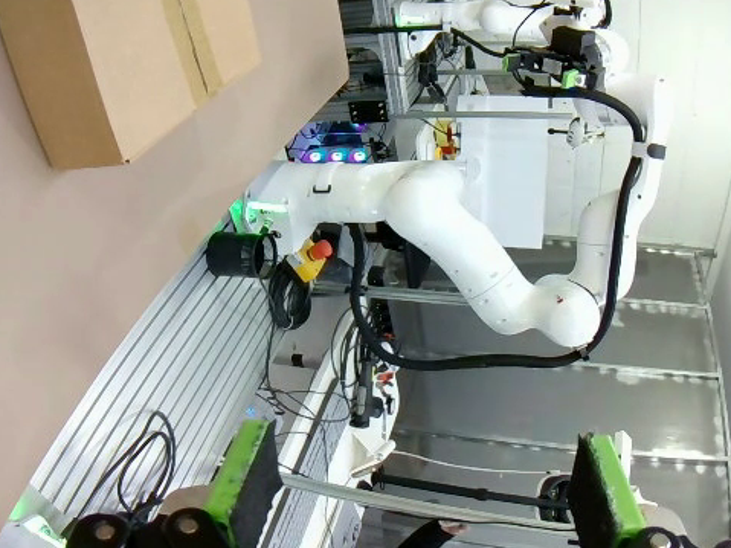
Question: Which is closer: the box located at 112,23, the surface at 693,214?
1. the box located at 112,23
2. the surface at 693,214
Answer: 1

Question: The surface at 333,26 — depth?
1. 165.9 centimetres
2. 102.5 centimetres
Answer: 2

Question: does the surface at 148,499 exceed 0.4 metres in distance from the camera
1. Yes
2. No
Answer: 1

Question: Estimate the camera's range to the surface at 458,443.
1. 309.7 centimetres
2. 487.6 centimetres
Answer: 1

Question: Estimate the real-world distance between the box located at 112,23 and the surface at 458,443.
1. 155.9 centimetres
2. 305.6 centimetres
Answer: 2

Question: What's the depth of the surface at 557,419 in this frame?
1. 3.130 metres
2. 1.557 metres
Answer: 1

